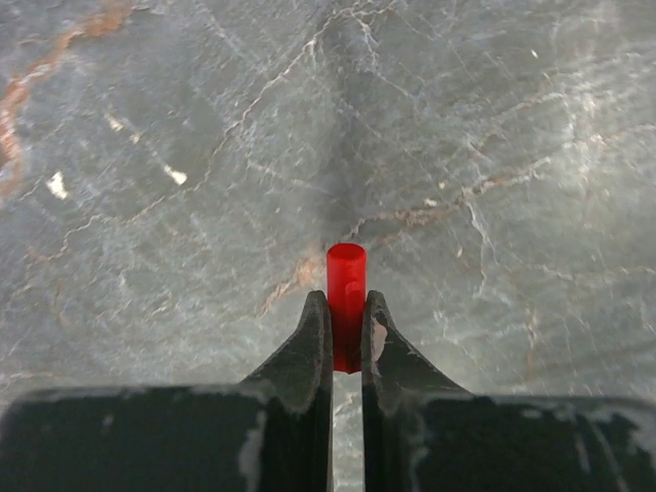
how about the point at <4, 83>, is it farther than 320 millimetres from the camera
nope
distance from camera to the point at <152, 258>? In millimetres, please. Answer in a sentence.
From the lens, the point at <152, 258> is about 177 millimetres away.
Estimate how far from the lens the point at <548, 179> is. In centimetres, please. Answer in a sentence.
The point at <548, 179> lies at roughly 13.0 centimetres from the camera.
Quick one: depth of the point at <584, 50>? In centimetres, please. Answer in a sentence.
The point at <584, 50> sits 11.0 centimetres from the camera.
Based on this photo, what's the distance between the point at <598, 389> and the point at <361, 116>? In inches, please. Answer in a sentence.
Between the point at <598, 389> and the point at <361, 116>, the distance is 5.7 inches.
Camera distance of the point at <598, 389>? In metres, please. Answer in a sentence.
The camera is separated from the point at <598, 389> by 0.174 metres.
